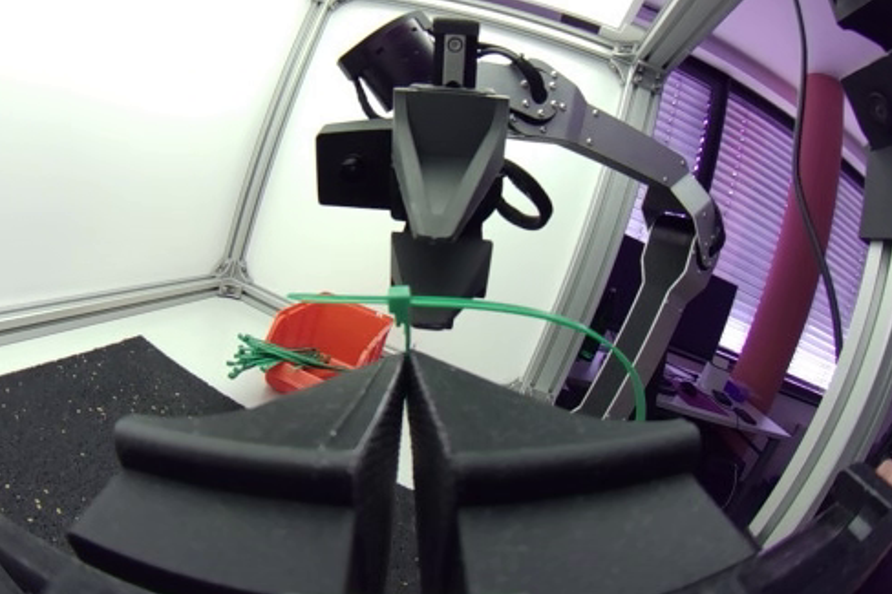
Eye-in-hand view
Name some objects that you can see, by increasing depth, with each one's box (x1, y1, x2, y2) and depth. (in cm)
- orange plastic bin: [265, 303, 393, 393], 74.8 cm
- computer monitor: [596, 236, 737, 362], 151.2 cm

